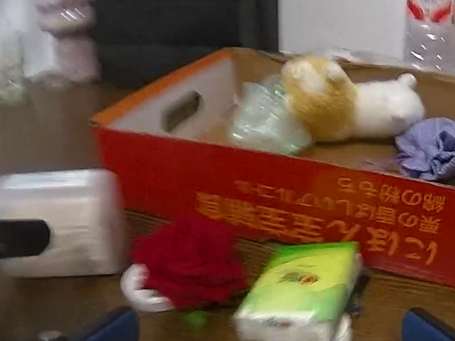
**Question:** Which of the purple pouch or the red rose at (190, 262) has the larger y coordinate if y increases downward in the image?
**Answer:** The red rose.

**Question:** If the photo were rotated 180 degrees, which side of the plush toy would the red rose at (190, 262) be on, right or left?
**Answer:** Right.

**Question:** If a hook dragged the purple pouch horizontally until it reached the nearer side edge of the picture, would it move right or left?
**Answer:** Right.

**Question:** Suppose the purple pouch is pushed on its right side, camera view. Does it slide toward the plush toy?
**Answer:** Yes.

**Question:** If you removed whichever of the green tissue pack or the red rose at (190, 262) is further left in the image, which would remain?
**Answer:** The green tissue pack.

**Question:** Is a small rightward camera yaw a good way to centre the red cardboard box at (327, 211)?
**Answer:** Yes.

